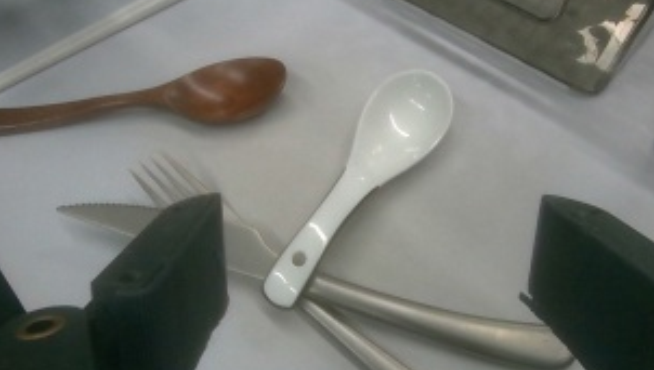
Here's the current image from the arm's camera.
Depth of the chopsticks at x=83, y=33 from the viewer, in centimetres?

30.3 centimetres

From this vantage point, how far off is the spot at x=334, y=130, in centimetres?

24.9 centimetres

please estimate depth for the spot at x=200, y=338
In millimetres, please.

83 millimetres

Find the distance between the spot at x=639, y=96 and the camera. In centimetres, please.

24.2 centimetres

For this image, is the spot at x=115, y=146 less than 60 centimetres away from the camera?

yes

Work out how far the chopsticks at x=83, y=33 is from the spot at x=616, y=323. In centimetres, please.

32.7 centimetres

